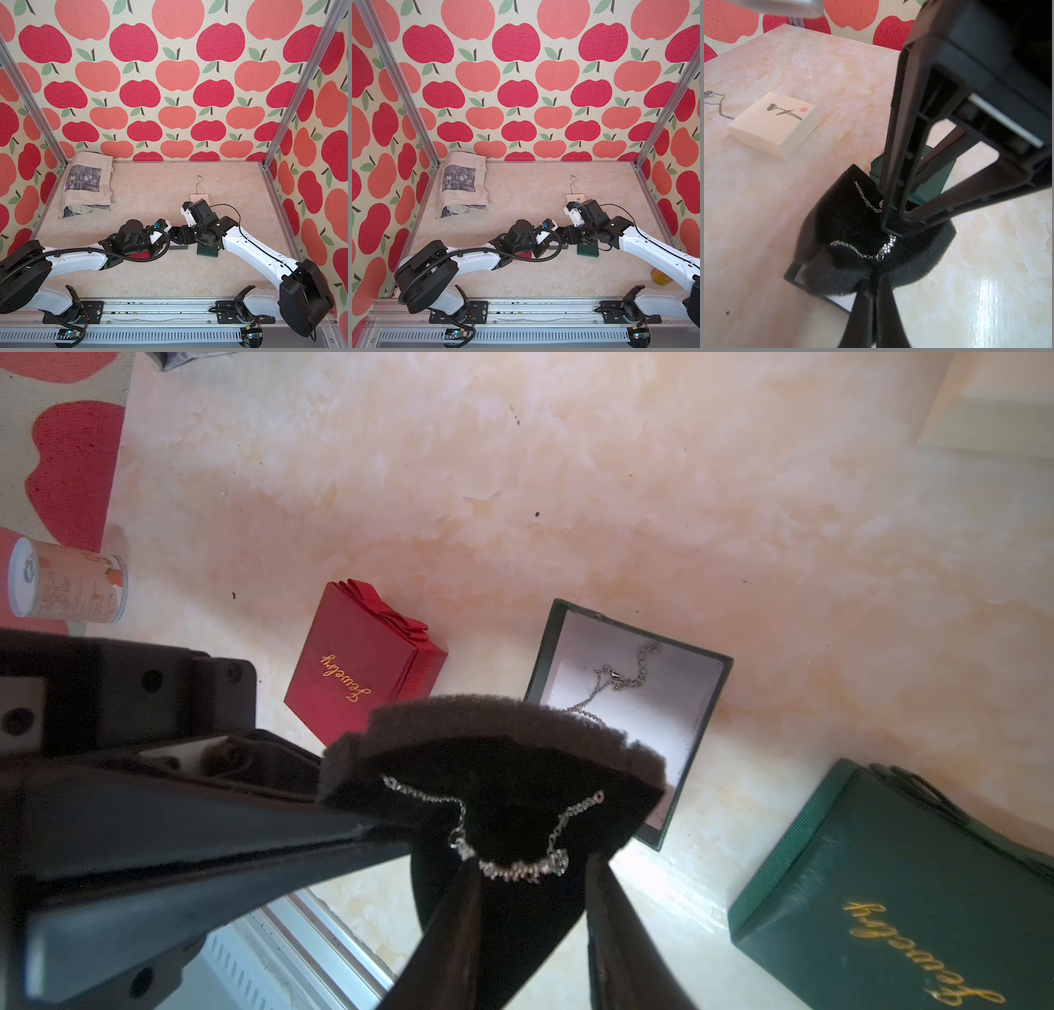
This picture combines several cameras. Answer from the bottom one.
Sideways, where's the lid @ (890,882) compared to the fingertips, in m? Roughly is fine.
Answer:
Right 0.13 m
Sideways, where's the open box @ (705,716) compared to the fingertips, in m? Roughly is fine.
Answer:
Right 0.08 m
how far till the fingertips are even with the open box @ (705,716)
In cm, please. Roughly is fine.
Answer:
8 cm
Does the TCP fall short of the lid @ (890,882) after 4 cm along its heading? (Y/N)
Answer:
N
